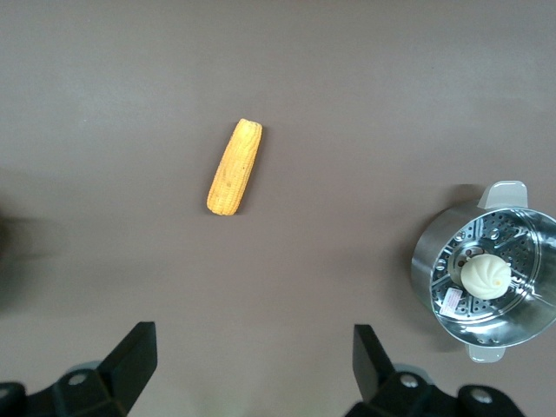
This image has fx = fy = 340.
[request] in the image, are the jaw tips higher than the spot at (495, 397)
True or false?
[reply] True.
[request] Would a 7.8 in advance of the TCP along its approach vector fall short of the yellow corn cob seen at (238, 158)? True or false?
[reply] True.
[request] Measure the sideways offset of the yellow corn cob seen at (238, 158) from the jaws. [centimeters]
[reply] About 4.9 cm left, I think.
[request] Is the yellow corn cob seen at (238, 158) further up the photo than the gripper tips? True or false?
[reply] True.
